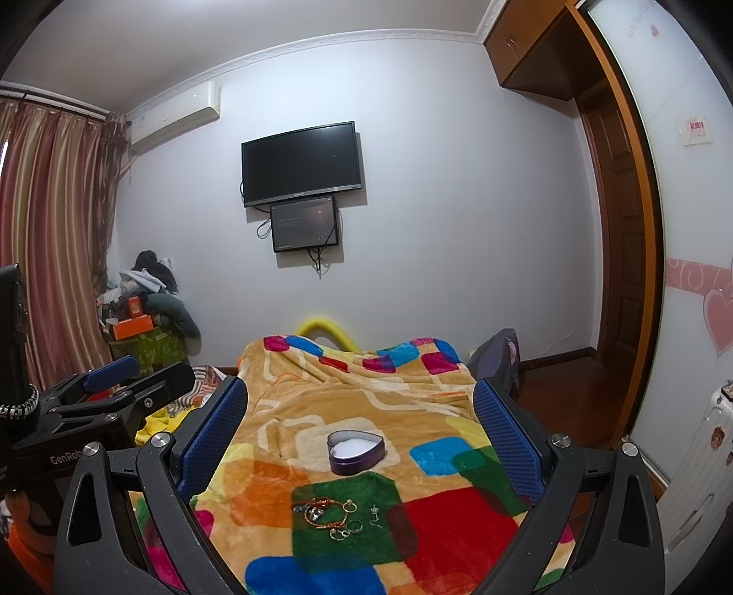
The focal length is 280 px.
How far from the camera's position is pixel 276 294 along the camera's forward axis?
1.701 m

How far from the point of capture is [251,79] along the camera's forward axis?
1.432 m

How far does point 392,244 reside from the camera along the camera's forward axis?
1.604 meters

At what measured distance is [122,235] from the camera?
5.537ft

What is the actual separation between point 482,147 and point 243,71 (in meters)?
1.759

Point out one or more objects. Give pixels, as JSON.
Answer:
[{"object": "white suitcase", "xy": [701, 462]}]

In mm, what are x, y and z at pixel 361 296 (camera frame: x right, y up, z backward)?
(25, 37, -1672)

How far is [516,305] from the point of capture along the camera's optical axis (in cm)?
162.3

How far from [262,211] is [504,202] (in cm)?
149.7

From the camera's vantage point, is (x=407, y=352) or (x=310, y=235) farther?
(x=310, y=235)

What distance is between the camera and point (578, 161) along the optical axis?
1389 millimetres

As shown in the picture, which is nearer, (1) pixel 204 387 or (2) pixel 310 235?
(1) pixel 204 387

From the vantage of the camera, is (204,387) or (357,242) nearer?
(204,387)

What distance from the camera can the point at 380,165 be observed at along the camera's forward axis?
4.987 feet

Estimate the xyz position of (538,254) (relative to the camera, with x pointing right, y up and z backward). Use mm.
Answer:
(1174, 314, -1549)

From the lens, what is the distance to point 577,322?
63.68 inches

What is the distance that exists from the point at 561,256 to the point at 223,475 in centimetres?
207.2

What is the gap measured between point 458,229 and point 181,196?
1861 mm
